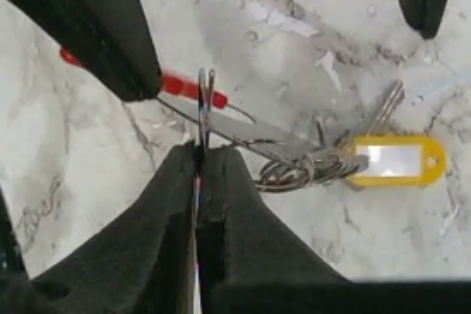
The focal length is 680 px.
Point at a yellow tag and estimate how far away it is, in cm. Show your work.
Position in the image: (399, 160)
Edges: (369, 161), (446, 161)
Apparent size = 446 − 369 = 77 px
True size ≈ 3.4 cm
Distance = focal length × true size ÷ apparent size = 680 × 3.4 ÷ 77 = 30.0 cm
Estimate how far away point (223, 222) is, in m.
0.097
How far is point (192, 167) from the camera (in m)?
0.127
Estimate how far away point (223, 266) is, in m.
0.082
